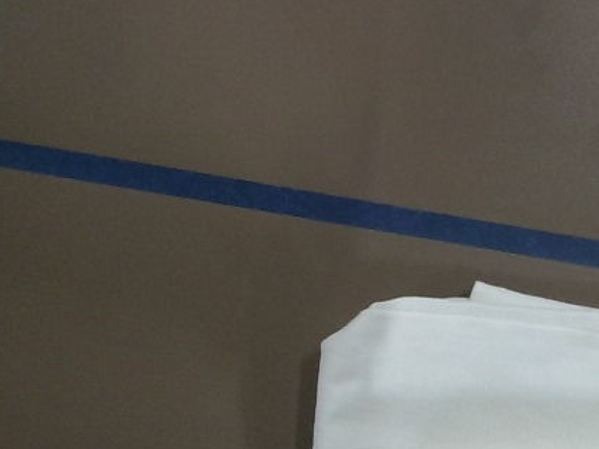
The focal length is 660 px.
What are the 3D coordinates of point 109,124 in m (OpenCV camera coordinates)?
(-0.071, -0.037, 0.253)

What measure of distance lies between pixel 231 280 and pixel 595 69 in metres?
0.159

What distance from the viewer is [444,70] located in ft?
0.814

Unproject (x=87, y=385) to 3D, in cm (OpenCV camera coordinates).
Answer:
(-7.2, 5.5, 23.7)

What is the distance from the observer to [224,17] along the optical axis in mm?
257

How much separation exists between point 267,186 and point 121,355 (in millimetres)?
77

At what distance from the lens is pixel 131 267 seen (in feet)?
0.798

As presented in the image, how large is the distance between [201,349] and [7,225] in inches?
3.27

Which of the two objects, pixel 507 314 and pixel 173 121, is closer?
pixel 507 314

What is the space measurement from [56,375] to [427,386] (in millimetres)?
126

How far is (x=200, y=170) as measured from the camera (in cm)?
24.8

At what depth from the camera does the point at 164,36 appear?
25.7 cm

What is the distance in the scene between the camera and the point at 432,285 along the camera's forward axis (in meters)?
0.234

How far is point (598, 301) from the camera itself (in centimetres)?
22.9

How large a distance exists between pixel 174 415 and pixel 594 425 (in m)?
0.141

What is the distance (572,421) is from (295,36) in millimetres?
170

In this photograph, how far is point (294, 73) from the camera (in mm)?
252

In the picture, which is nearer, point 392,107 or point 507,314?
point 507,314

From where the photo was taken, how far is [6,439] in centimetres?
23.6

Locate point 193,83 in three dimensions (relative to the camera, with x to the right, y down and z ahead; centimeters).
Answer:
(-4.0, -5.4, 25.3)
